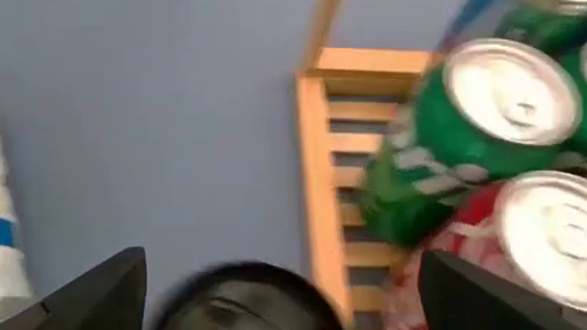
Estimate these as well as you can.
Q: how far are the fingertips from the silver can seen at (576, 244)? -> 12 cm
